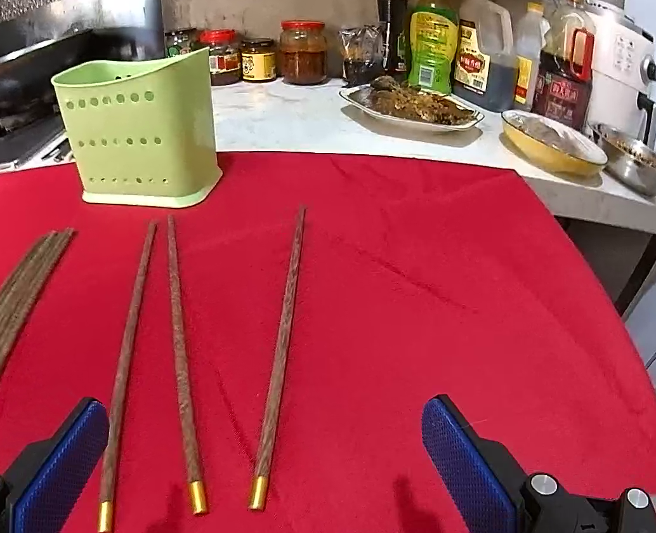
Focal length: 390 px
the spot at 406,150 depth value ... 19 in.
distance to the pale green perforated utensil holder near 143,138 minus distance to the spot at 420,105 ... -10 in.
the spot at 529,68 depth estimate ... 25 in.
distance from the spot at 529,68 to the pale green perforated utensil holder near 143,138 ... 28 in.
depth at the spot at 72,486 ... 3 in.
